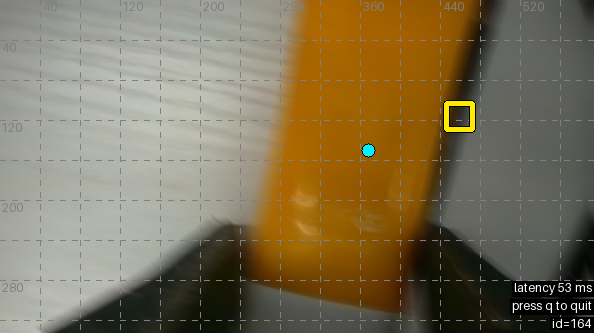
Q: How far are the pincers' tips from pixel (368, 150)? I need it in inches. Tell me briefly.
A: Around 1 inch, I'd say.
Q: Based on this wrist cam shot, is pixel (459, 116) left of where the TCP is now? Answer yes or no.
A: No
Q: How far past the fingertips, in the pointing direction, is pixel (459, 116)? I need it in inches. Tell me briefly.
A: About 1 inch, forward only.
